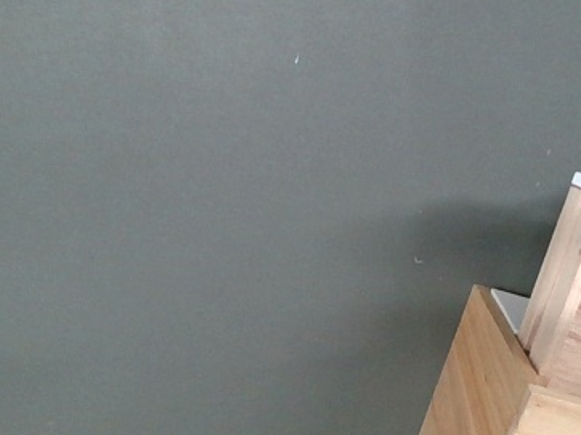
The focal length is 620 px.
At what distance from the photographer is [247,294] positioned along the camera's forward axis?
22.72 inches

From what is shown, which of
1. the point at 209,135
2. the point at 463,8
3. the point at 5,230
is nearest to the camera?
the point at 463,8

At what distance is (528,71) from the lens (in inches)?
19.99

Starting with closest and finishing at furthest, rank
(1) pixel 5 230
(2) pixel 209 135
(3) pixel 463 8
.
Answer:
1. (3) pixel 463 8
2. (2) pixel 209 135
3. (1) pixel 5 230

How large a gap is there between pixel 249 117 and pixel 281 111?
0.028m

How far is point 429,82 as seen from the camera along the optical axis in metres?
0.519

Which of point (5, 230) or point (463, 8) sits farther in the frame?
point (5, 230)

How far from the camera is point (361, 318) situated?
1.868ft

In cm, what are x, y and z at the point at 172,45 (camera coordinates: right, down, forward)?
(-9.7, -14.2, 53.8)

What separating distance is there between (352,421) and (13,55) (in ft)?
1.463

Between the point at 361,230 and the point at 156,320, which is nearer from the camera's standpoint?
the point at 361,230

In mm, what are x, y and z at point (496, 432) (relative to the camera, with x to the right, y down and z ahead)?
(133, 139, 384)

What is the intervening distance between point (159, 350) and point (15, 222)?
17.5 cm

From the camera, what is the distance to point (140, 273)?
1.919 ft

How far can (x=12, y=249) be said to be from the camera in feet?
1.949

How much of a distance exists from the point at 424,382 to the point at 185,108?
33.1 centimetres

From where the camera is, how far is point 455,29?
0.508 meters

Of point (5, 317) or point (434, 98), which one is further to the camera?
point (5, 317)

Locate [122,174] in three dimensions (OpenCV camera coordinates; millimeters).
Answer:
(-146, -37, 566)

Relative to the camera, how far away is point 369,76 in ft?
1.719

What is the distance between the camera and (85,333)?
60.4 centimetres

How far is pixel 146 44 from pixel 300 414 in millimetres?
364

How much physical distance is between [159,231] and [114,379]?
0.517 feet
